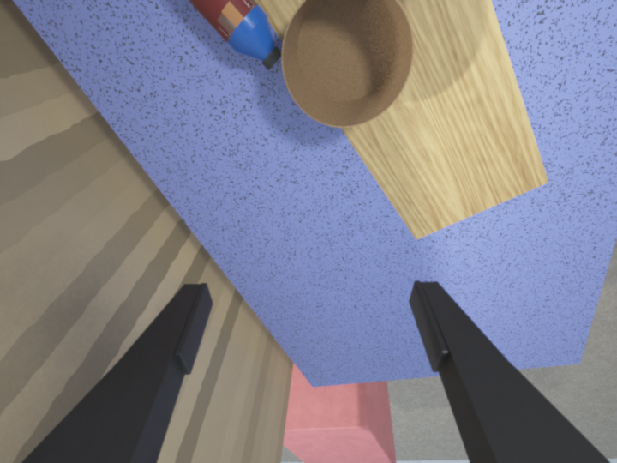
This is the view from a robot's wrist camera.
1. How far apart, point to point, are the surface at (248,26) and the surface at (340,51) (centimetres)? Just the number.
13.0
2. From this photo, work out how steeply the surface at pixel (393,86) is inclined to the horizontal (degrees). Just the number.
86
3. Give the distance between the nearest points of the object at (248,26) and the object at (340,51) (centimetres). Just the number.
1.0
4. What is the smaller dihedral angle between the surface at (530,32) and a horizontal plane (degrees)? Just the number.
0
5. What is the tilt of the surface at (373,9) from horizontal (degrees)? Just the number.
0
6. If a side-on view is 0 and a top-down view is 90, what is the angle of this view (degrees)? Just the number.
51
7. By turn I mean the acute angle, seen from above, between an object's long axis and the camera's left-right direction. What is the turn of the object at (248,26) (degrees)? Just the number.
47
